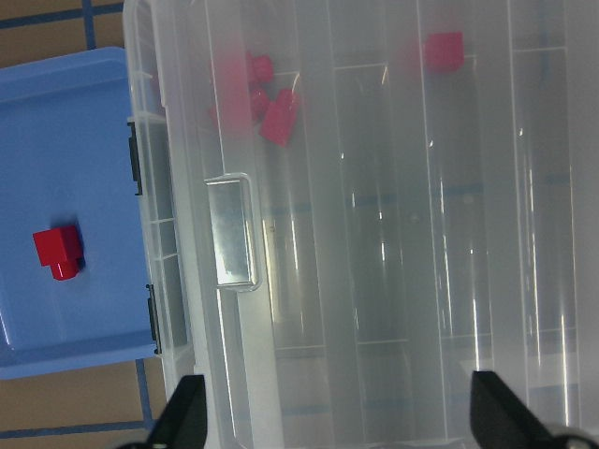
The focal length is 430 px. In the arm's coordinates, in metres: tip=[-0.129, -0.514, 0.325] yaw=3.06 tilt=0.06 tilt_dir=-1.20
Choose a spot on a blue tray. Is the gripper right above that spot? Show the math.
Blue tray: pixel (65, 168)
Where the gripper would land: (323, 261)
Offset right in the picture ~ -0.286 m
Offset up in the picture ~ 0.108 m
Picture right, in the arm's axes = (cos(yaw), sin(yaw)) = (cos(3.06), sin(3.06)) = (-0.997, 0.082)
Picture up, in the arm's axes = (-sin(yaw), cos(yaw)) = (-0.082, -0.997)
Move = offset right * picture right + offset up * picture up = -0.286 * (-0.997, 0.082) + 0.108 * (-0.082, -0.997) = (0.276, -0.131) m
Target = tip + move = (-0.129, -0.514) + (0.276, -0.131) = (0.147, -0.645) m
Distance to move = sqrt(0.276**2 + (-0.131)**2) = 0.306 m
Lined up (within 0.02 m)? 0.306 >= 0.02, so no
